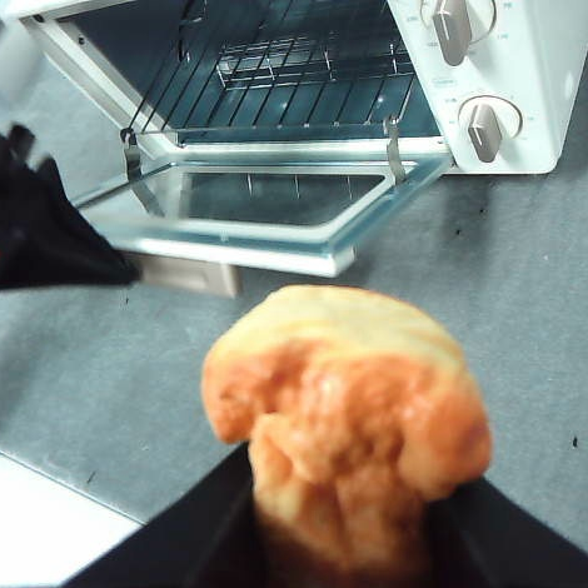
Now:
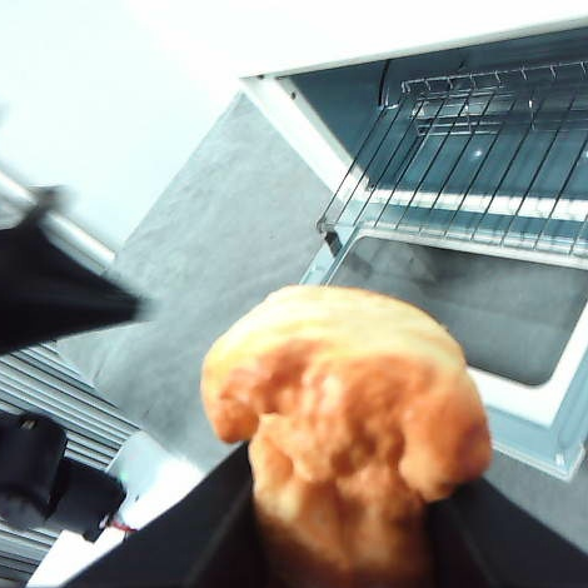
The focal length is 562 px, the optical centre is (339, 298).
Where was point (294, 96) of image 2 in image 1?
[82, 42]
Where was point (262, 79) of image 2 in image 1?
[41, 21]
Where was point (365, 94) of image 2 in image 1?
[162, 45]
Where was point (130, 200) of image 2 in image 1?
out of view
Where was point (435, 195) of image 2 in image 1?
[246, 145]
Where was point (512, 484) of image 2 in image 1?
hidden
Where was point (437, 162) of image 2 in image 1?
[245, 114]
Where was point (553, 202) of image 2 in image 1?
[351, 140]
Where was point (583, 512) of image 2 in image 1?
hidden
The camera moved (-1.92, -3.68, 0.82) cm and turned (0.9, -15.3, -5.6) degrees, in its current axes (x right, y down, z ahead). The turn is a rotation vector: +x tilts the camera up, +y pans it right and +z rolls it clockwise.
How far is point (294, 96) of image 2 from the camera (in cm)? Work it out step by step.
In image 1: (82, 42)
Lens distortion: small
With the camera's turn undone = (82, 42) rotated by (-0.9, 15.3, 5.6) degrees = (271, 56)
Shift in y = 56 − 96 = -40 px
Pixels from centre = 56 − 298 = -242 px
Depth = (focal length × move down − pixels from centre × move ahead) ÷ shift = (562 × (-3.68) − (-242) × 0.82) ÷ (-40) = (-2068.16 − (-198.44)) ÷ (-40) = -1869.72 ÷ (-40) = 46.7 cm
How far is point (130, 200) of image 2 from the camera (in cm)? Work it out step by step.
In image 1: out of view, so can't triangulate
Estimated depth ≈ 159.7 cm
